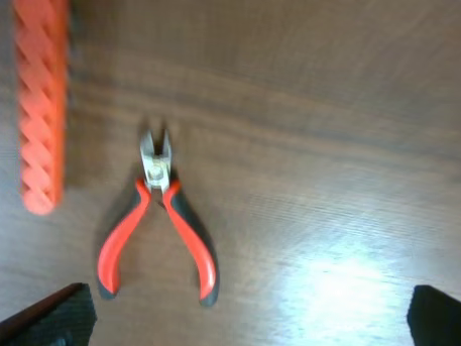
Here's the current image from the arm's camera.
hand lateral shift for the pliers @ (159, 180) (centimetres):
4.7 to the left
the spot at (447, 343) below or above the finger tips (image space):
below
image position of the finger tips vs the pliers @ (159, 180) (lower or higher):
lower
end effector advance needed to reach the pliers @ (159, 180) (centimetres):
8.6
